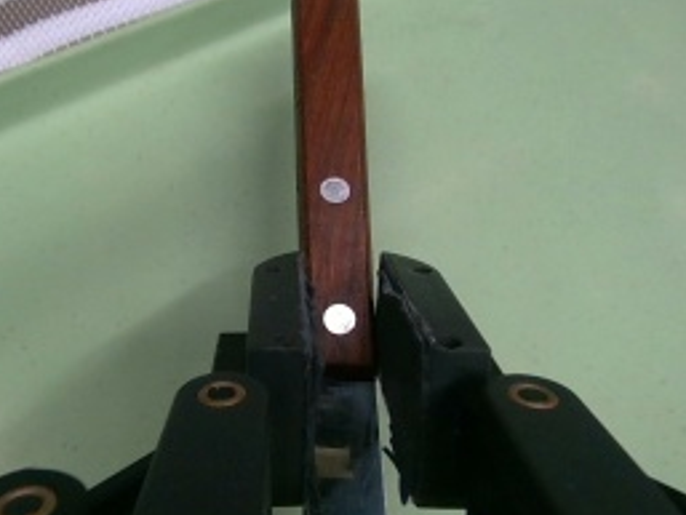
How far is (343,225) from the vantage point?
0.100 metres

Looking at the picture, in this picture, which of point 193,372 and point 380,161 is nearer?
point 193,372

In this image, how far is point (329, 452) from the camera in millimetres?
87

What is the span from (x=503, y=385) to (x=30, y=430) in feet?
0.292

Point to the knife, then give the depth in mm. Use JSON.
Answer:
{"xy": [332, 188], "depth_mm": 102}

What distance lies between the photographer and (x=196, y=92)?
15.4cm

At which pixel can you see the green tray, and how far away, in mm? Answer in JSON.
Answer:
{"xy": [607, 148], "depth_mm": 185}

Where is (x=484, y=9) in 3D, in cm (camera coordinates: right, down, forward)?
(4.7, -8.4, 20.1)

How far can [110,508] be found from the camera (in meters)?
0.061

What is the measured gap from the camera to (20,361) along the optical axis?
0.367 ft

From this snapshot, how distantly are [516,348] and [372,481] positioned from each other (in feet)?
0.231

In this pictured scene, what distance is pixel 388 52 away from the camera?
0.180 m

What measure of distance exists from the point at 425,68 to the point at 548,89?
0.136 ft

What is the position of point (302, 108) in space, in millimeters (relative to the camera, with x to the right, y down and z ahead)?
(-8, -28, 110)

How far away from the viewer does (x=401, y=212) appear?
15.4cm

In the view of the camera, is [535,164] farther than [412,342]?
Yes

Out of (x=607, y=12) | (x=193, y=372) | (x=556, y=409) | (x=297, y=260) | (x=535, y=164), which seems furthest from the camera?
(x=607, y=12)

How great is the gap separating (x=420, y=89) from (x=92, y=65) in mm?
93

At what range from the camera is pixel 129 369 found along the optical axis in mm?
117
